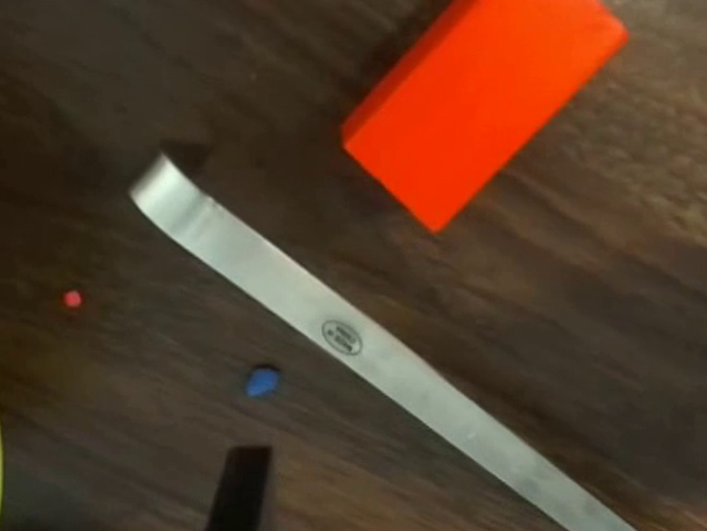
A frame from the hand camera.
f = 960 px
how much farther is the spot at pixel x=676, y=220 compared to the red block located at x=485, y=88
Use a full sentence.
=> In this image, the spot at pixel x=676, y=220 is behind the red block located at x=485, y=88 by roughly 40 millimetres.
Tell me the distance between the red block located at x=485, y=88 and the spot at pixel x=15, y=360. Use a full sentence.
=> The spot at pixel x=15, y=360 lies at a distance from the red block located at x=485, y=88 of about 144 millimetres.
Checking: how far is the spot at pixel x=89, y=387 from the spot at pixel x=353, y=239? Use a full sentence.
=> In the real scene, the spot at pixel x=89, y=387 and the spot at pixel x=353, y=239 are separated by 84 millimetres, point to point.
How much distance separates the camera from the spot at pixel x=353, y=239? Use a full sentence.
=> The camera's distance to the spot at pixel x=353, y=239 comes out to 250 millimetres.
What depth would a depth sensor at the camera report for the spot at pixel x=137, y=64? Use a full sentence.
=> The estimated depth of the spot at pixel x=137, y=64 from the camera is 237 millimetres.
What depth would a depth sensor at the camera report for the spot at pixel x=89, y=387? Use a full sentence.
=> Along the camera's viewing axis, the spot at pixel x=89, y=387 is 262 millimetres out.
